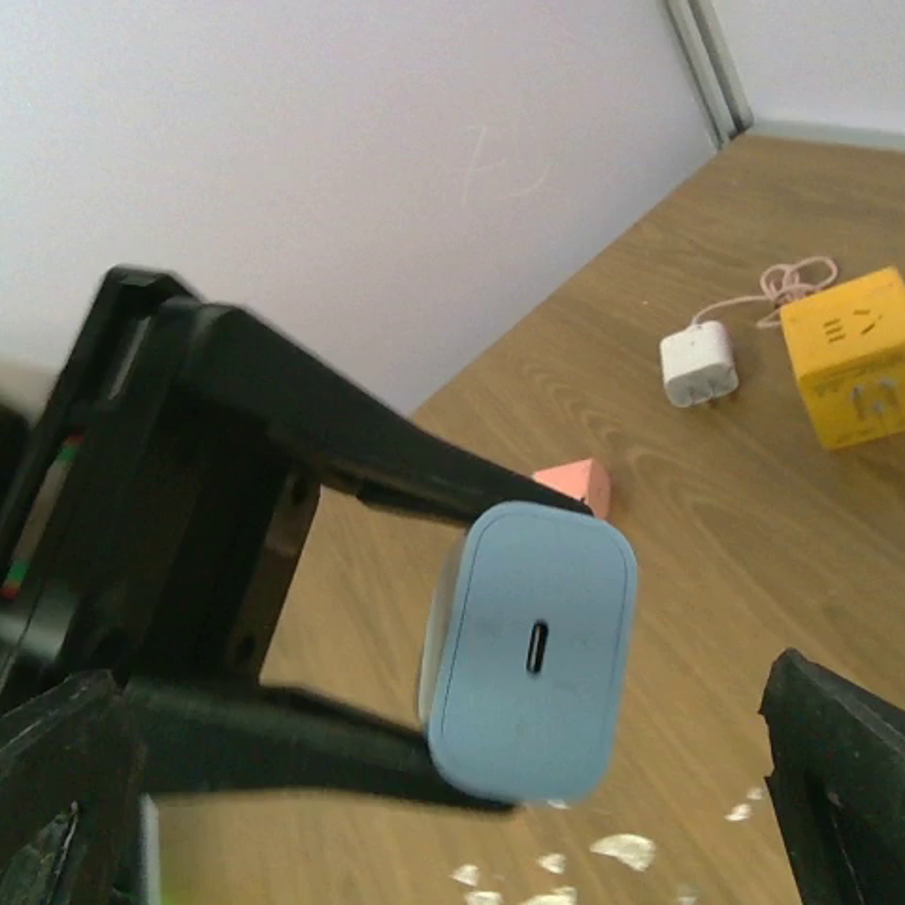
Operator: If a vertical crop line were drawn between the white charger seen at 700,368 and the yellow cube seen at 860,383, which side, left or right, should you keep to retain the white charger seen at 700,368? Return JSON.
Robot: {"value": "left"}
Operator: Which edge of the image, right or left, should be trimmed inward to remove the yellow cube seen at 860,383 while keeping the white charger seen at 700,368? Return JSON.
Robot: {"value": "right"}
